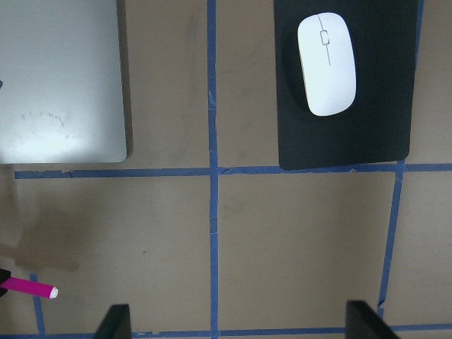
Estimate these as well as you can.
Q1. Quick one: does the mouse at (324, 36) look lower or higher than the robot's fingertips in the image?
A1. The mouse at (324, 36) is higher in the image.

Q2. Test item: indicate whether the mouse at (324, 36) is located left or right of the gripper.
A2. Should be right.

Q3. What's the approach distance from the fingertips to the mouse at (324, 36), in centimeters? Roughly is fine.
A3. Still 24 centimeters.

